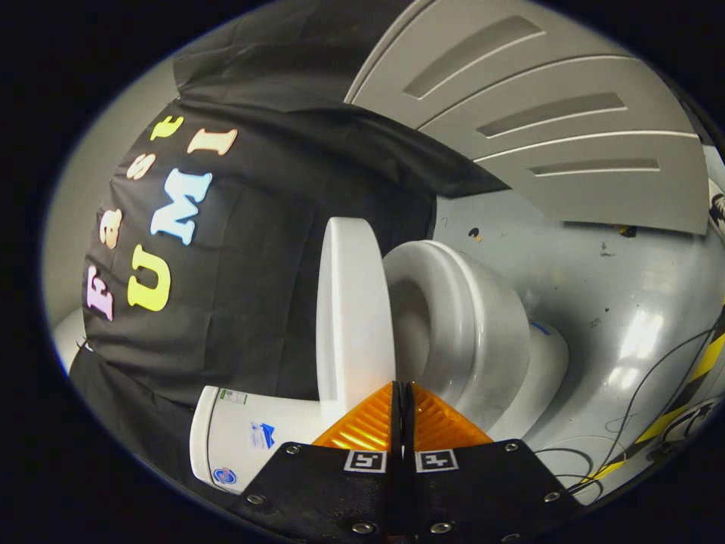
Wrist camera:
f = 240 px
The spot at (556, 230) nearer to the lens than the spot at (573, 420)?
nope
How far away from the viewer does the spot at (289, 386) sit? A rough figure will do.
43 inches
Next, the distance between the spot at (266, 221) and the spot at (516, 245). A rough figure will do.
41 inches
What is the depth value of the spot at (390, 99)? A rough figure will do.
10 inches
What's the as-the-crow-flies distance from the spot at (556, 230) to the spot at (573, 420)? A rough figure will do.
23 inches
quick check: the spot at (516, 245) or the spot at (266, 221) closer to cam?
the spot at (516, 245)
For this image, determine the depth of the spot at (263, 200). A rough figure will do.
41 inches
